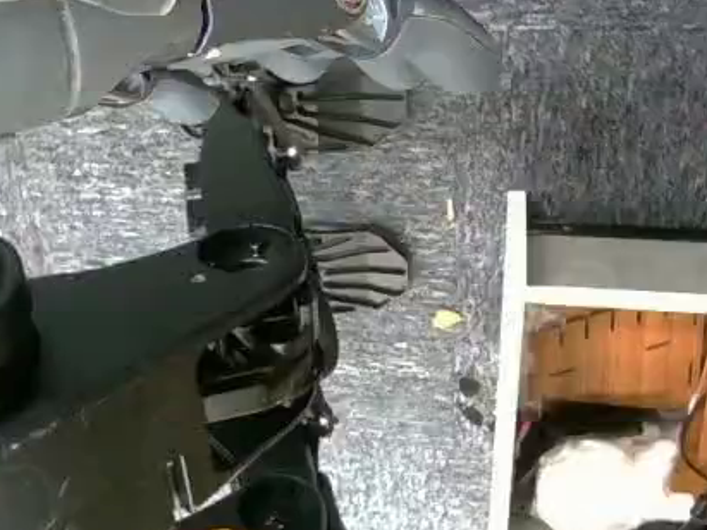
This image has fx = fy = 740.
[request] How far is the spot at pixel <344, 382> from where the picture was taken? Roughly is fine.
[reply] ~1.02 m.
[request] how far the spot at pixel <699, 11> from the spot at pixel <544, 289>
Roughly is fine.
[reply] ~0.29 m.
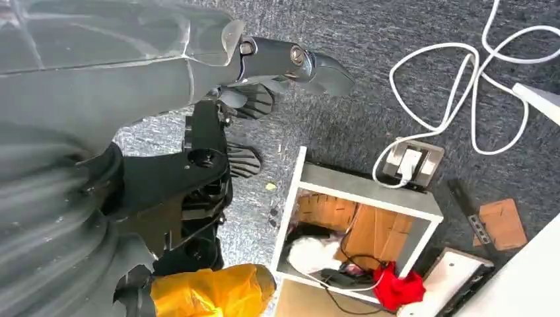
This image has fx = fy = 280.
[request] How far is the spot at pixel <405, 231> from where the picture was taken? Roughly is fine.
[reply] ~0.87 m.
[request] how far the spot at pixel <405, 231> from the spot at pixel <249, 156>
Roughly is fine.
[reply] ~0.54 m.
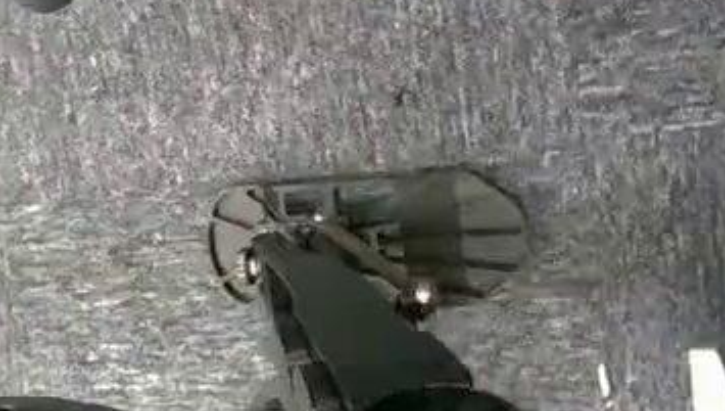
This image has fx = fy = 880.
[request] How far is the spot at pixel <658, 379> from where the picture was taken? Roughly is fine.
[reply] ~0.76 m.
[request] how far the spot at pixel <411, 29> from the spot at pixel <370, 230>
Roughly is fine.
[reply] ~0.17 m.
